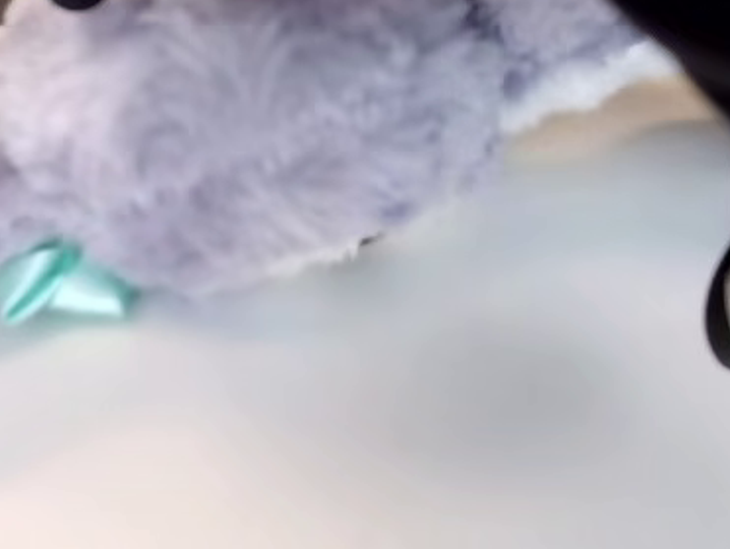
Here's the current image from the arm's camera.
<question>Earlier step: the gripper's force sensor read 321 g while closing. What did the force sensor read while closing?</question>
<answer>321 g</answer>
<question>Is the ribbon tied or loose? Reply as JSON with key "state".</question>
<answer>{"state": "tied"}</answer>
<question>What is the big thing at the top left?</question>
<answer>a fluffy, pale purple-grey plush item</answer>
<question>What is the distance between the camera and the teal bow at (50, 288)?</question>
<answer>Around 18 cm.</answer>
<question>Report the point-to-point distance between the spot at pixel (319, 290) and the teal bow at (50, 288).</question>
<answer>Around 6 cm.</answer>
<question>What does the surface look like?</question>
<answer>pale, smooth and blurry</answer>
